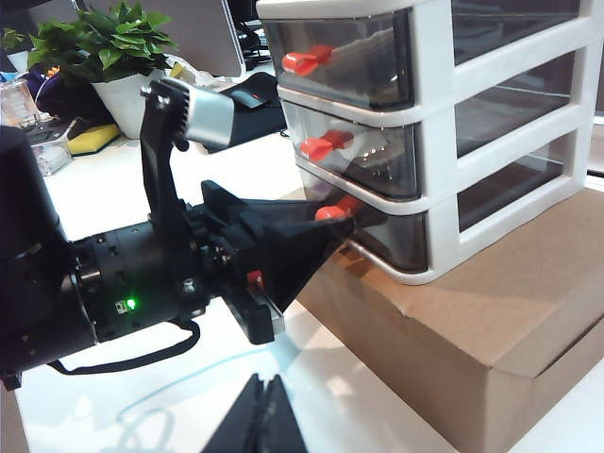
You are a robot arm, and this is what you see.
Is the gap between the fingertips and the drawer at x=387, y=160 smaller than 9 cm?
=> no
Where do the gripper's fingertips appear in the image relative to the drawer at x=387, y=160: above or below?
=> below
